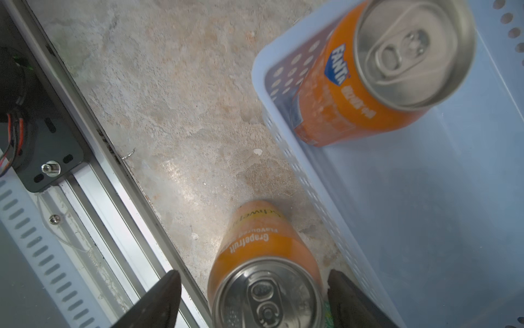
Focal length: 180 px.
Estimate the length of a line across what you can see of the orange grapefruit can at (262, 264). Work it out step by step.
True size ≈ 5.7 cm
Edges: (213, 264), (316, 264)
Size in pixels = 316 - 213 = 103 px
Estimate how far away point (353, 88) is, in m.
0.09
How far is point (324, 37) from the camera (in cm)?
12.2
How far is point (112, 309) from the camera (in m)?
0.20
